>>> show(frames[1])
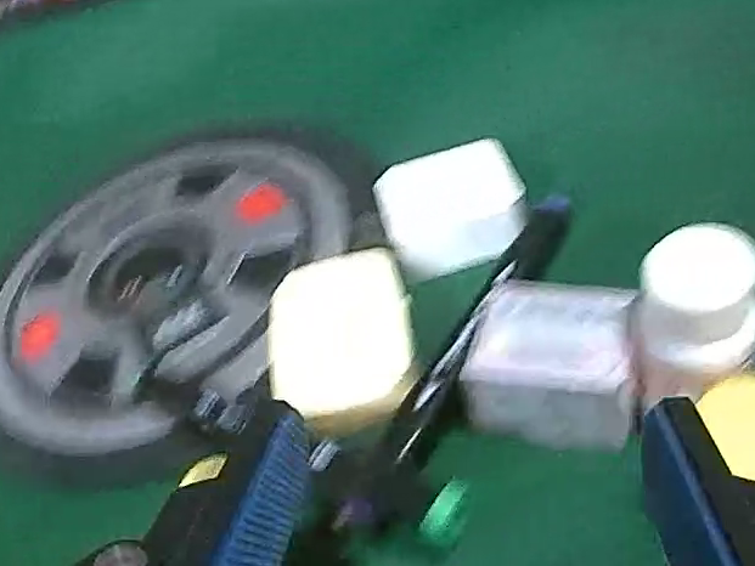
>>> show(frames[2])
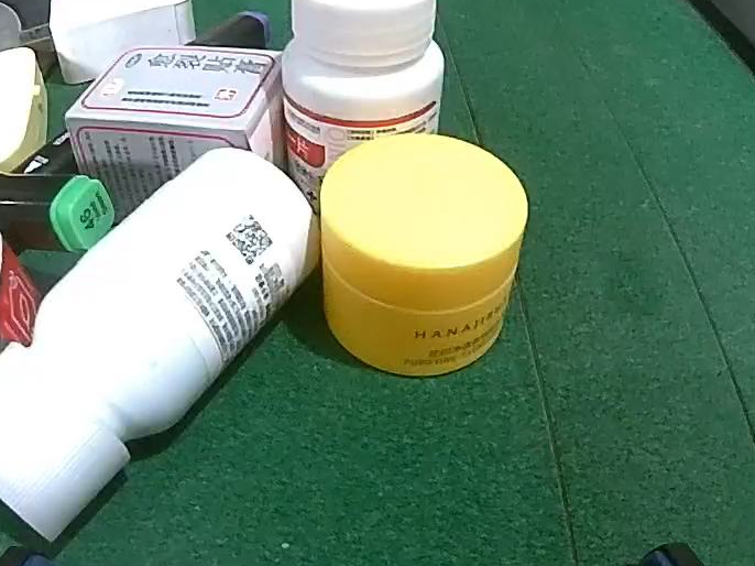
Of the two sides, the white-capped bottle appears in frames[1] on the right.
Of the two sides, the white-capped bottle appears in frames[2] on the left.
